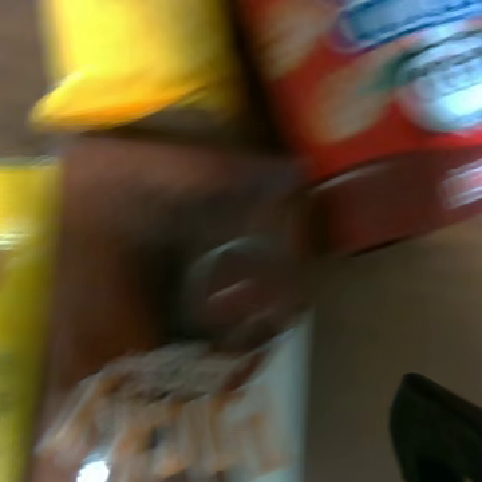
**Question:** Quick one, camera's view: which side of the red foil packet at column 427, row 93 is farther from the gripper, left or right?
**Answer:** Right.

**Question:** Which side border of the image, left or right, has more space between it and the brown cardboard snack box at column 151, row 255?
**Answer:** Right.

